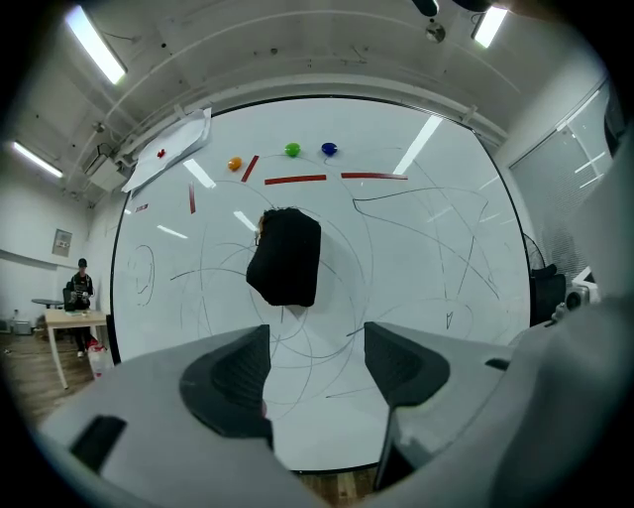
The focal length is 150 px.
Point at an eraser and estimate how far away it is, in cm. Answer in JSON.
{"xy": [286, 259], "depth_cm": 15.7}
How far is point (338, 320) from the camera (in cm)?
19.5
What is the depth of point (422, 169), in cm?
25.1
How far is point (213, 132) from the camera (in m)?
0.277
